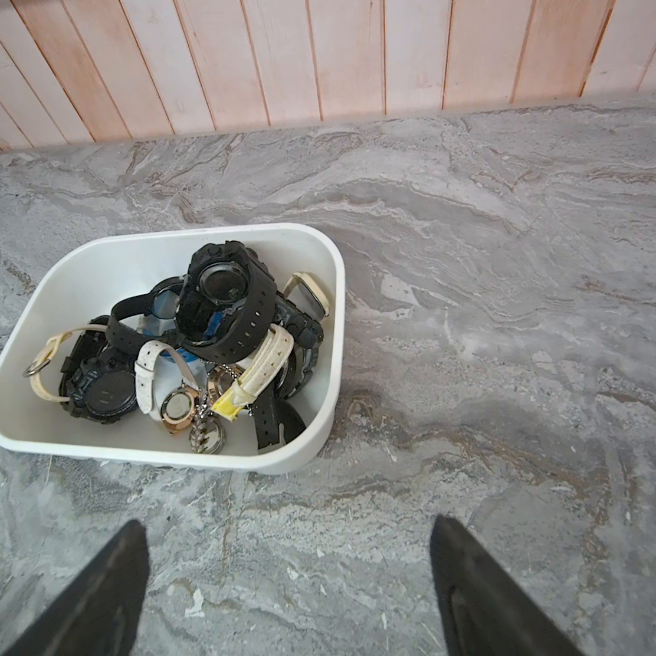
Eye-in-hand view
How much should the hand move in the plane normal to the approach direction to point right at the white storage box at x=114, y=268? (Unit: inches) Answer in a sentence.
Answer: It's 6.3in to the left and 1.3in down in the gripper's frame.
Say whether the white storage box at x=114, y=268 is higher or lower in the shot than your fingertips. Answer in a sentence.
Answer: In the shot, the white storage box at x=114, y=268 appears higher than the fingertips.
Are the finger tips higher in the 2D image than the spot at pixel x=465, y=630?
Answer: Yes.
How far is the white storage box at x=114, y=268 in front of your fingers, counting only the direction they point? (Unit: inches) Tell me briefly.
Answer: The white storage box: 10.5in.
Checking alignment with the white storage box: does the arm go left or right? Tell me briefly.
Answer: Left!
